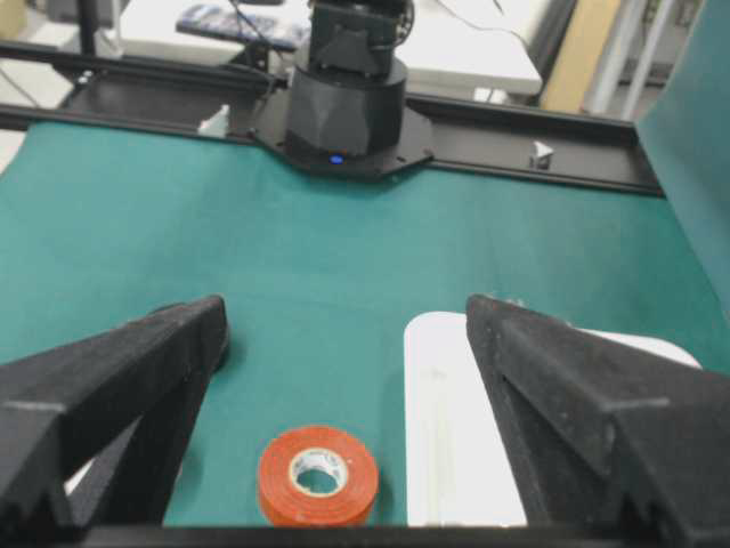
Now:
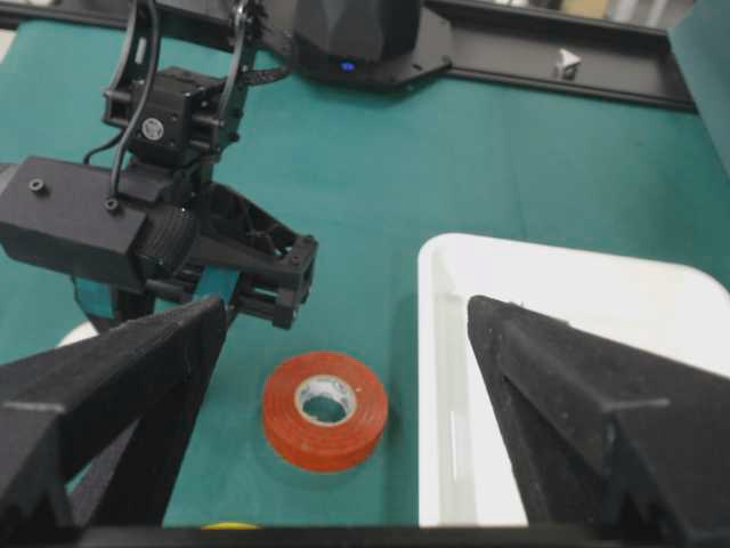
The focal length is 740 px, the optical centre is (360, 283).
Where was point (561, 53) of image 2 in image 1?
[535, 144]
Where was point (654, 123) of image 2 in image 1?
[624, 208]
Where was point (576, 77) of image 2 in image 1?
[550, 166]
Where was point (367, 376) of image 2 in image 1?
[358, 448]
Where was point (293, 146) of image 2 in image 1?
[286, 234]
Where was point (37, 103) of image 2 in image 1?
[45, 198]
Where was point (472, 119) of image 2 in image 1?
[454, 207]
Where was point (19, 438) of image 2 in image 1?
on the gripper
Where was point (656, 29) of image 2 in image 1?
[625, 121]
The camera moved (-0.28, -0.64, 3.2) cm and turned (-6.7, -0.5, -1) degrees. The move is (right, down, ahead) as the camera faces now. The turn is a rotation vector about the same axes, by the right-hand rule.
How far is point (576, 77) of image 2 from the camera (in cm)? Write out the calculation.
Same point in image 1: (550, 166)
Lens distortion: small
Corrected for the turn = (550, 166) rotated by (6.7, 0.5, 1) degrees = (565, 78)
Parallax in x = 565 − 576 = -11 px
Pixels from centre = 565 − 360 = 205 px
Depth = (focal length × move right − pixels from centre × move ahead) ÷ parallax = (740 × (-0.28) − 205 × 3.2) ÷ (-11) = (-207.2 − 656) ÷ (-11) = -863.2 ÷ (-11) = 78.5 cm
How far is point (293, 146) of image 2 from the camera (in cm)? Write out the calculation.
Same point in image 1: (286, 234)
Lens distortion: small
Corrected for the turn = (286, 234) rotated by (6.7, 0.5, 1) degrees = (293, 145)
Parallax in y = 145 − 146 = -1 px, too small to triangulate
Depth by eye ≈ 63.0 cm
